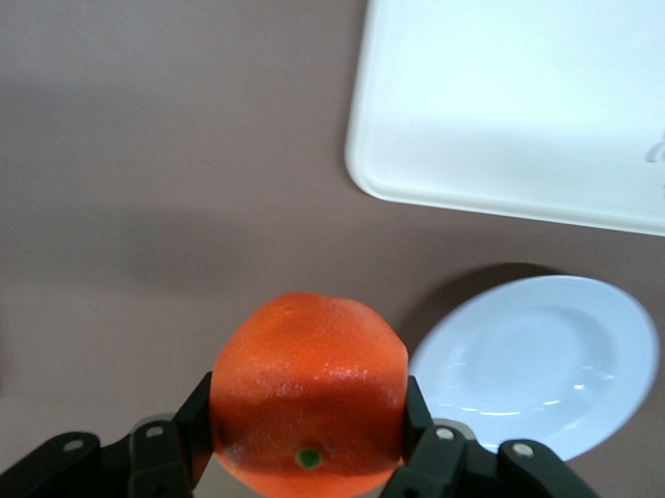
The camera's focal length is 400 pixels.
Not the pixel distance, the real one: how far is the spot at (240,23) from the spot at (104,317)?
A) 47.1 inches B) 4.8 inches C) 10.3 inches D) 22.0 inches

C)

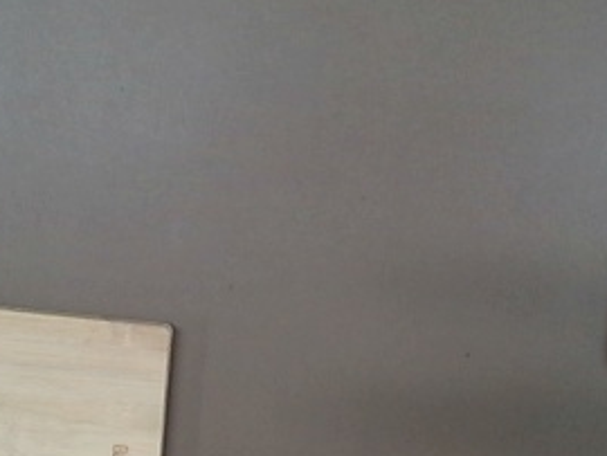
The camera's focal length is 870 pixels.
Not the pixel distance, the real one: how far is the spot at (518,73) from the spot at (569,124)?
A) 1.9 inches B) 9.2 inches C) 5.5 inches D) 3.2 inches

A)

